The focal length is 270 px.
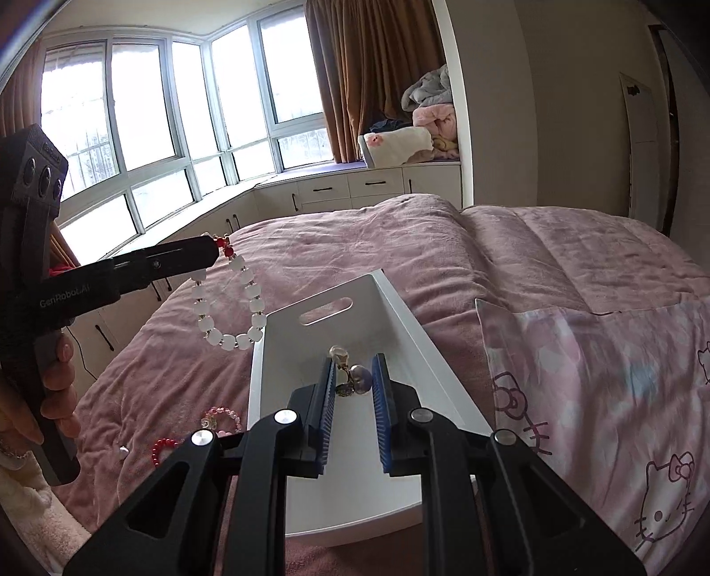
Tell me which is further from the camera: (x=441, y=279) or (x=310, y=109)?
(x=310, y=109)

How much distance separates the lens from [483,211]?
0.780 m

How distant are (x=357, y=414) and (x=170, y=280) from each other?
122.5 centimetres

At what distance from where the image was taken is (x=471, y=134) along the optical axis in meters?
1.089

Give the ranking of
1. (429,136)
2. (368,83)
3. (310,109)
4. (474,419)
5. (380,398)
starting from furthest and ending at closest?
(310,109), (368,83), (429,136), (474,419), (380,398)

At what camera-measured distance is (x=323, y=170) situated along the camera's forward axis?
5.810ft

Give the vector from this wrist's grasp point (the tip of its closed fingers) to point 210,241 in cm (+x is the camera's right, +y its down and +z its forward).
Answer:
(-8.5, -6.7, 1.1)

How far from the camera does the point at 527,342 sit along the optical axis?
319 millimetres

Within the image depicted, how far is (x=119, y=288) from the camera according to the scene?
89 mm

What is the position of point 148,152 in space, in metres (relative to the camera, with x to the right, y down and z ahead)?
(-1.571, -1.090, 1.420)

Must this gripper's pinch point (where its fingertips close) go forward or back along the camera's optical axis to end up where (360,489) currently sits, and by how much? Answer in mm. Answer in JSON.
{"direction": "forward", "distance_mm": 96}

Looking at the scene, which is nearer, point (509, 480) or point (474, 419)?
point (509, 480)

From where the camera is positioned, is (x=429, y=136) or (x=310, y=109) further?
(x=310, y=109)

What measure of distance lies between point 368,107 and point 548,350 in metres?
2.028

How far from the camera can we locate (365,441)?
0.273 metres

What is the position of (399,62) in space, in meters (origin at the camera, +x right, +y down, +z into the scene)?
(0.346, -1.785, 1.505)

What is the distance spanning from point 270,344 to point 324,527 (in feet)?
0.763

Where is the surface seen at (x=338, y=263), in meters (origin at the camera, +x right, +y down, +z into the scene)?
(-0.036, -0.071, 0.620)

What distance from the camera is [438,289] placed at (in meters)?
0.411

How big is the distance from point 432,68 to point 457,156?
0.866m

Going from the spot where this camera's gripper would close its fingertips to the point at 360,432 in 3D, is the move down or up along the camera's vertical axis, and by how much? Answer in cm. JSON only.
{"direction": "down", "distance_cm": 12.1}

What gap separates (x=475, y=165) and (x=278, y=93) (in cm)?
187.0

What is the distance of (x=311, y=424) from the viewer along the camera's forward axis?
0.259 feet

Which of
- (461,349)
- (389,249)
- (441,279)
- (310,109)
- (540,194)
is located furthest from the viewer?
(310,109)

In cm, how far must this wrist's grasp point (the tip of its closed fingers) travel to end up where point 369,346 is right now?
27.4

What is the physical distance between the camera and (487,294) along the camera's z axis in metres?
0.382

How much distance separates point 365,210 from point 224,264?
1.535 feet
